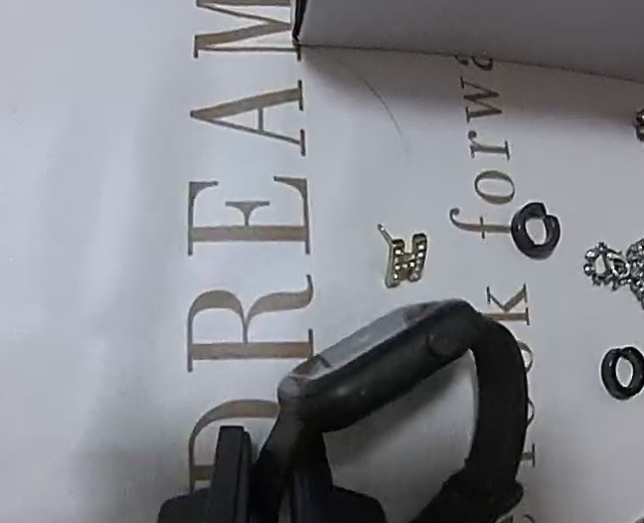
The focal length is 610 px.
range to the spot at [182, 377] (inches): 5.1
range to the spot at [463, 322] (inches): 4.8
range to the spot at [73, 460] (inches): 4.7
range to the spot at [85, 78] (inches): 5.6
